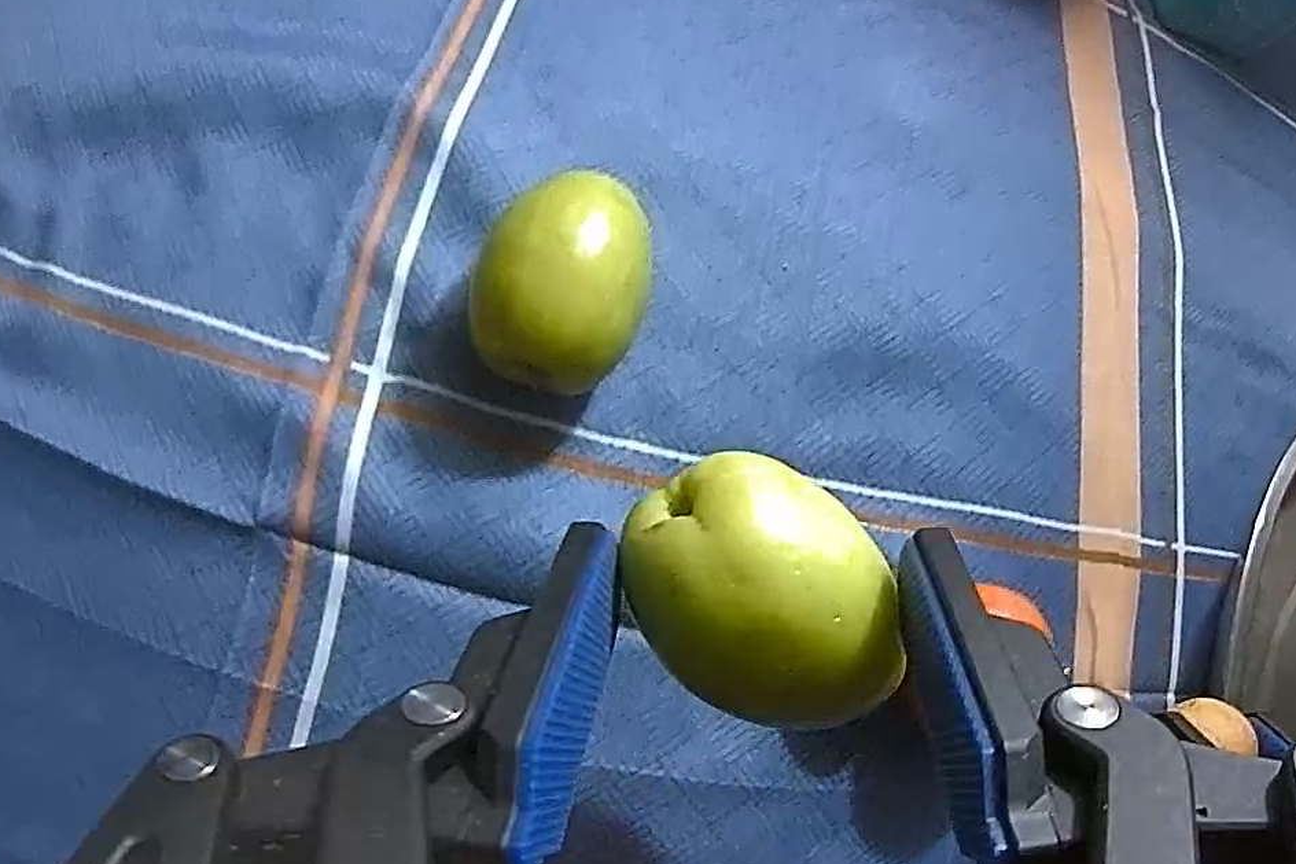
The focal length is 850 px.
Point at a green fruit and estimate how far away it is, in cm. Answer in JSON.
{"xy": [764, 589], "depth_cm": 10.9}
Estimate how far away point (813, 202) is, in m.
0.23
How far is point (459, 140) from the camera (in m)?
0.21
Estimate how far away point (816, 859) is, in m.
0.17
